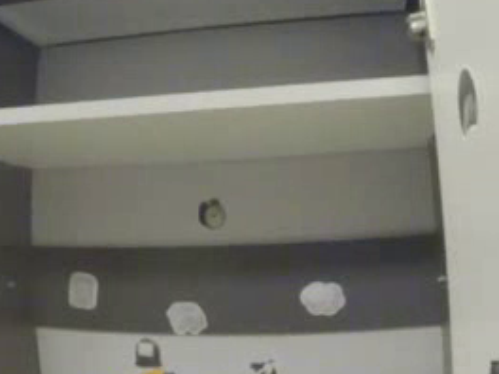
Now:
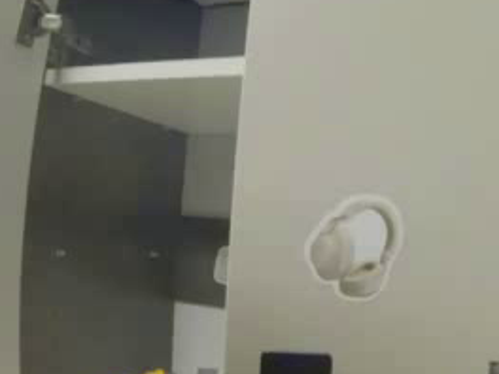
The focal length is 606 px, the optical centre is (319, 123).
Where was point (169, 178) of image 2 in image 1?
[18, 212]
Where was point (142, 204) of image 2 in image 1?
out of view
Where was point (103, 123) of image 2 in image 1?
out of view
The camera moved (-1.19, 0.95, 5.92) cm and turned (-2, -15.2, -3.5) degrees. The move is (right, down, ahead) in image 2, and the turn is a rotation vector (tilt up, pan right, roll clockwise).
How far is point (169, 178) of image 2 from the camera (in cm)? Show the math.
Match in image 1: (18, 212)
Lens distortion: too large to triangulate
Depth: about 71.9 cm
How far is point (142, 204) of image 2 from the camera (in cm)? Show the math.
Match in image 1: out of view, so can't triangulate
Depth: about 65.9 cm
